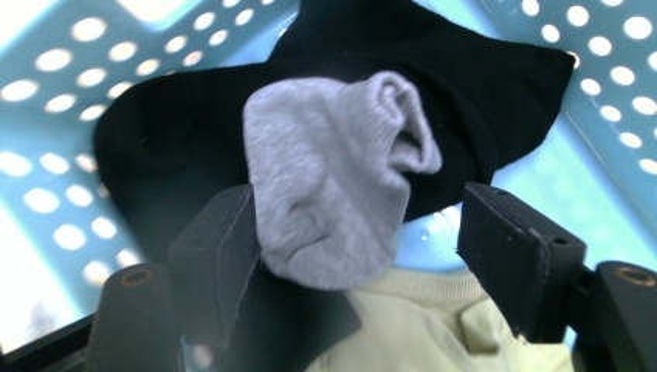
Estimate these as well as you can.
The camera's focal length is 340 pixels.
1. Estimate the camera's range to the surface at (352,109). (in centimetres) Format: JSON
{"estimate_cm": 13.3}
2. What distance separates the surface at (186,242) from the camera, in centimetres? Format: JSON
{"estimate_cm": 6.9}
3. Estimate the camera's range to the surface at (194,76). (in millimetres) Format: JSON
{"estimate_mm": 148}
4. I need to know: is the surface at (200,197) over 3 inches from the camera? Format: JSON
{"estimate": true}
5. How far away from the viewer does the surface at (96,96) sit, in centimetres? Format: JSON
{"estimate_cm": 12.7}
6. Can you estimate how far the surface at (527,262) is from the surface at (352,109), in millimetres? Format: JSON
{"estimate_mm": 84}
